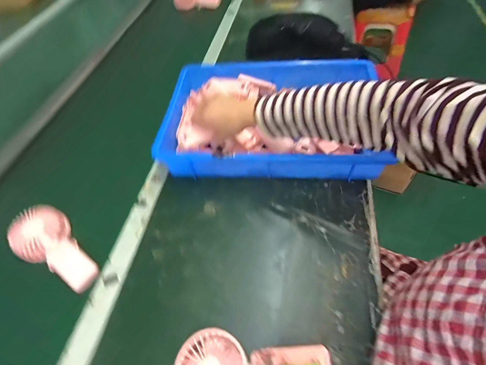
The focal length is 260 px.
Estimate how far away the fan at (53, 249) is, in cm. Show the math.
Endpoints: (12, 220), (99, 273)
Real size ≈ 17.9 cm
Size in pixels = √((99 − 12)² + (273 − 220)²) = 102 px
Depth = focal length × real size ÷ size in pixels = 260 × 17.9 ÷ 102 = 45.6 cm
